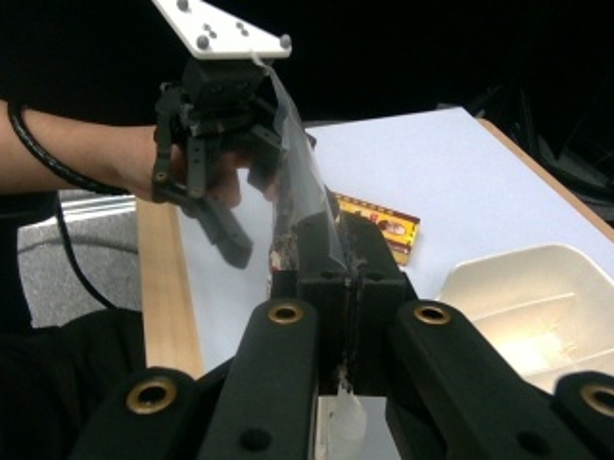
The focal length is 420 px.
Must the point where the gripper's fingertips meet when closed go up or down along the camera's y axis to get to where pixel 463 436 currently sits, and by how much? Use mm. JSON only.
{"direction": "down", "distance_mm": 18}

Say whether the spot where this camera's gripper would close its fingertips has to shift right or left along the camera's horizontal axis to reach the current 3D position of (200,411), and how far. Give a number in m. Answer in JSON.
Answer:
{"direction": "left", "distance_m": 0.019}

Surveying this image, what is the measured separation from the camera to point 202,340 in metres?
0.39

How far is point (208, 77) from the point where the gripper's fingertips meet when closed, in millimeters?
178

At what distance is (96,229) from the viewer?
1365mm

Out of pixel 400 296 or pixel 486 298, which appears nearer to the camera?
pixel 400 296

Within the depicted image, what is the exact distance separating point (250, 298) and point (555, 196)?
17.10 inches

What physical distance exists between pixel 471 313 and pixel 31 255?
1.32 meters

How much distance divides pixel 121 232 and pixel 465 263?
4.107 feet

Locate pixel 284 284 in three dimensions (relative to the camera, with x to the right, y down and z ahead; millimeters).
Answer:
(-5, 11, 86)

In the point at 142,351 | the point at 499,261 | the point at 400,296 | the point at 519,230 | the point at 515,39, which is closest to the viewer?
the point at 400,296

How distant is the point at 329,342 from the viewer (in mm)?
81

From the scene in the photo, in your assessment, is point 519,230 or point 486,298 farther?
point 519,230

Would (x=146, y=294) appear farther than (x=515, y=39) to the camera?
No

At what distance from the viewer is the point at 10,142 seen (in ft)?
1.18

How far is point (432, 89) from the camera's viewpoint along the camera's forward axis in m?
1.52

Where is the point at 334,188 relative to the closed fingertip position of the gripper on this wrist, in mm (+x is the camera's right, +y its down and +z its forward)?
(31, -61, 442)

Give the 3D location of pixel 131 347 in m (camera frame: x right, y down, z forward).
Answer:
(-0.182, 0.122, 0.425)

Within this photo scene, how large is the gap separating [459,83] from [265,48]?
148.8cm

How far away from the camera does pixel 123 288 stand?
1.21m

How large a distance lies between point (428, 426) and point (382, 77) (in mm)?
1432

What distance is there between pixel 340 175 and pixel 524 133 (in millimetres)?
1274

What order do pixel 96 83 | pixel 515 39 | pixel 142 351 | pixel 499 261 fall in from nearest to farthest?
pixel 499 261, pixel 142 351, pixel 96 83, pixel 515 39

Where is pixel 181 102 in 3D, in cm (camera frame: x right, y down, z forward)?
(-8.2, -8.3, 26.7)

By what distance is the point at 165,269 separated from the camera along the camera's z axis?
46.6cm

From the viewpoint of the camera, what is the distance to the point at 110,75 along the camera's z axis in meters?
1.01

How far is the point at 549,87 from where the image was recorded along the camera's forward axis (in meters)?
1.51
